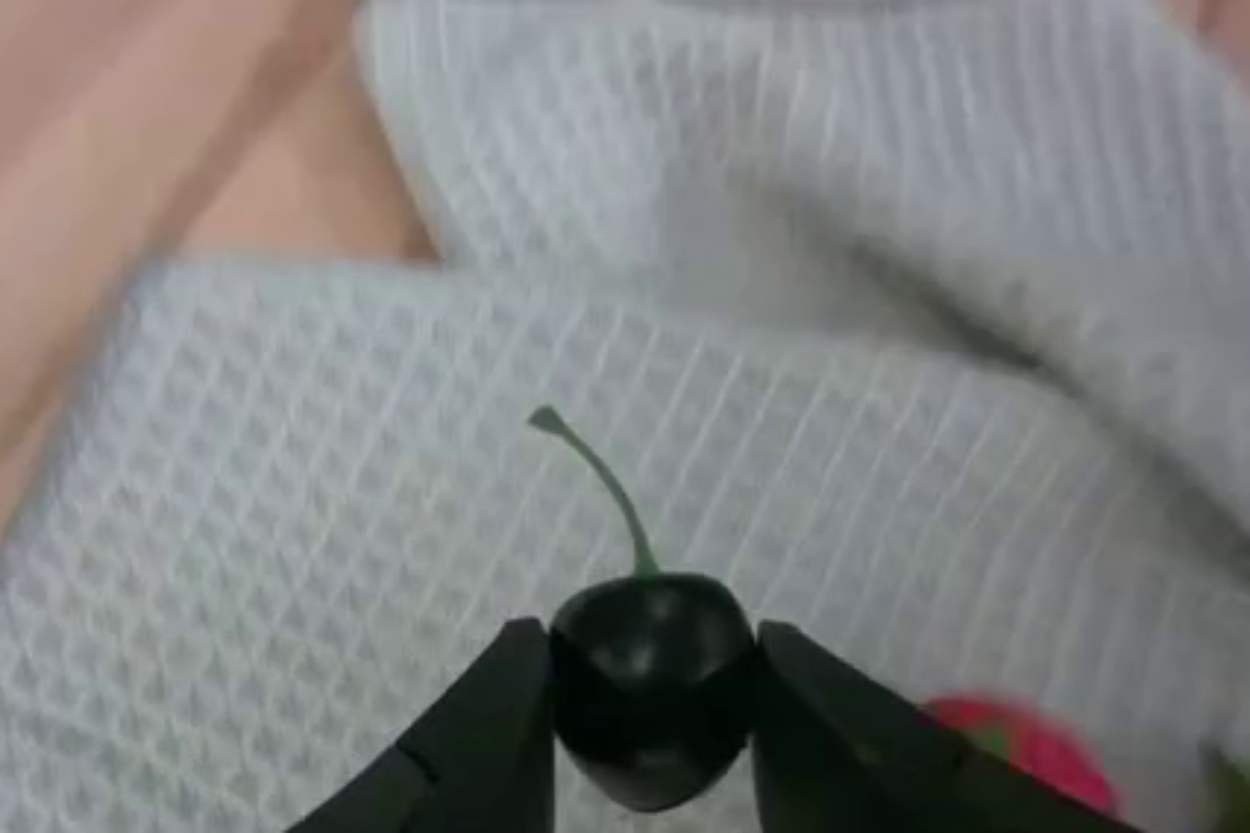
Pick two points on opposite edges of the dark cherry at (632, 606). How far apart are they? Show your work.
Physical size ≈ 2.0 cm
Endpoints: (555, 613), (736, 598)
Size in the image = √((736 − 555)² + (613 − 598)²) = 182 px
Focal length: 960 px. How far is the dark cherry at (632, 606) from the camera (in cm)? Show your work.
Distance = focal length × physical size / size in the image = 960 × 2.0 / 182 = 10.5 cm
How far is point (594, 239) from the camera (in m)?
0.185
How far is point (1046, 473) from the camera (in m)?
0.161
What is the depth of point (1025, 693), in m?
0.152
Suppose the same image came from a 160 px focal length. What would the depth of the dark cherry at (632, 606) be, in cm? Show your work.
Distance = focal length × physical size / size in the image = 160 × 2.0 / 182 = 1.8 cm
